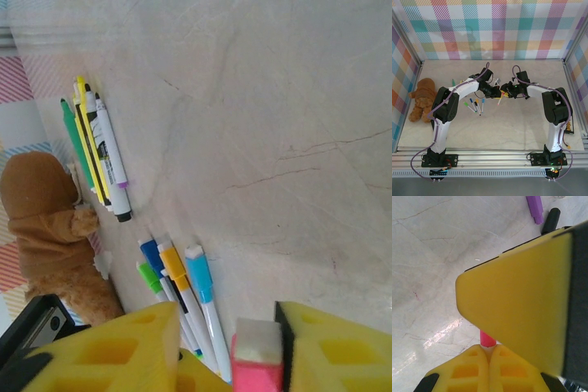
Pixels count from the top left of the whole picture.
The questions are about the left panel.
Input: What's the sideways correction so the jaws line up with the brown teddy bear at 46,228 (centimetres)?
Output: Roughly 25.3 cm left.
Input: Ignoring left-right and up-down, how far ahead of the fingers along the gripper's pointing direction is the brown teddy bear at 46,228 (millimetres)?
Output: I'd say 319 mm.
